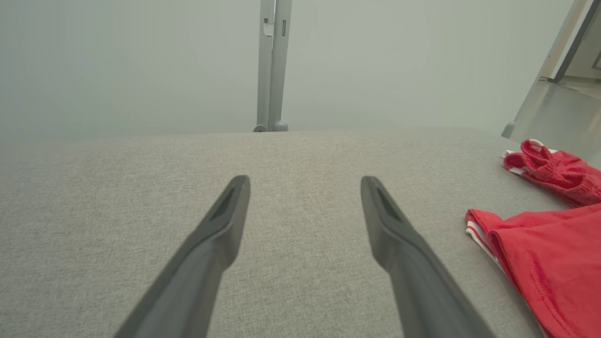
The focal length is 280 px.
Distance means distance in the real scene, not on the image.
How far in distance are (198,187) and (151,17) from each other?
474 millimetres

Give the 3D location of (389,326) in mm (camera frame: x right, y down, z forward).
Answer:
(62, 109, 189)

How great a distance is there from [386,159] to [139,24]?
56.1 cm

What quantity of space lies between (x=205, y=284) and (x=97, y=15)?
0.678 m

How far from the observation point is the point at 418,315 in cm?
6.1

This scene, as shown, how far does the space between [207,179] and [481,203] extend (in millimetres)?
317

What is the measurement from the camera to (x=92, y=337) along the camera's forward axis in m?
0.158

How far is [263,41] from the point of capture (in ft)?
2.160

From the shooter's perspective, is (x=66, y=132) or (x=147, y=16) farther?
(x=66, y=132)

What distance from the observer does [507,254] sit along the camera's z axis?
0.773 feet

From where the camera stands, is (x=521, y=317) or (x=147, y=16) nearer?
(x=521, y=317)

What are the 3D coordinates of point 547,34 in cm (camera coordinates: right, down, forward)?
(87.0, -47.4, 93.9)

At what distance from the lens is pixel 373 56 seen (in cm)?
77.6

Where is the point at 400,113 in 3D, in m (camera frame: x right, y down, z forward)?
(0.332, -0.183, 0.917)

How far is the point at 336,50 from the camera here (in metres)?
0.733

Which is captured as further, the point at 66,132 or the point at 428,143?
the point at 66,132

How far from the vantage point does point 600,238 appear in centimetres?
23.6

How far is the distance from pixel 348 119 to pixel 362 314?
72.5cm

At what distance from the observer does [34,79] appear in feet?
1.771

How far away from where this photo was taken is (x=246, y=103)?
2.375 feet

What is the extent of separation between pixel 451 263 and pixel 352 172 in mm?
147

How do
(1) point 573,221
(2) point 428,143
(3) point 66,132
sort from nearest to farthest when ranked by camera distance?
(1) point 573,221
(2) point 428,143
(3) point 66,132

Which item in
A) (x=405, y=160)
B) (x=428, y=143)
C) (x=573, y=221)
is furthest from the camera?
(x=428, y=143)
